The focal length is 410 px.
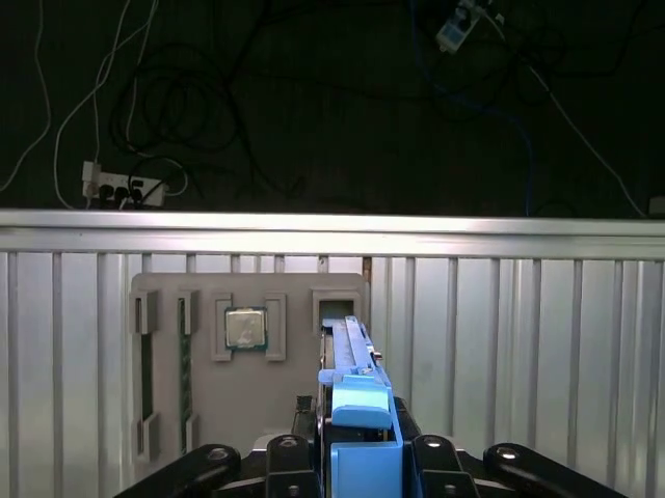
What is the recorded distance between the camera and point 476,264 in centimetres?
38.0

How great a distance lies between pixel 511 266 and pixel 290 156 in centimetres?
91.4

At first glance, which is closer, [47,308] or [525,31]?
[47,308]

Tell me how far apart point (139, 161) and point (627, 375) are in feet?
3.98

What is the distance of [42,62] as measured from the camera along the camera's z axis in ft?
3.82

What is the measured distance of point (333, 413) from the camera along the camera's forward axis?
4.90 inches

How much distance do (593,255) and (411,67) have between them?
0.99 meters

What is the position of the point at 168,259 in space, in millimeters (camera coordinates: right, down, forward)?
(-147, 5, 368)

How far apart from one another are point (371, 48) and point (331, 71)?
0.442 feet

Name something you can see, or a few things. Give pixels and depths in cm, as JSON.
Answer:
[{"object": "ribbed metal bench", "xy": [520, 331], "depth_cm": 38.4}, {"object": "grey holder plate", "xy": [197, 416], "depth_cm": 36.3}, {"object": "processor chip", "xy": [245, 329], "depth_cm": 35.2}]

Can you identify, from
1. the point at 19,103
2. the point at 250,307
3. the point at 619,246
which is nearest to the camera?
the point at 250,307

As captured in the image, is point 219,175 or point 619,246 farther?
point 219,175

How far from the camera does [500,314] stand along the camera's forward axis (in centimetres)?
38.3

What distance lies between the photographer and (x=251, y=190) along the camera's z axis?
3.908 feet

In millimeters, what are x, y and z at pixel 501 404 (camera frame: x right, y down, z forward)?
(159, 141, 385)

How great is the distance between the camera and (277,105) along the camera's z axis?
3.903ft

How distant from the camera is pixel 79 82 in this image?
45.99 inches

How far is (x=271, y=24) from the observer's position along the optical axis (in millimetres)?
1179
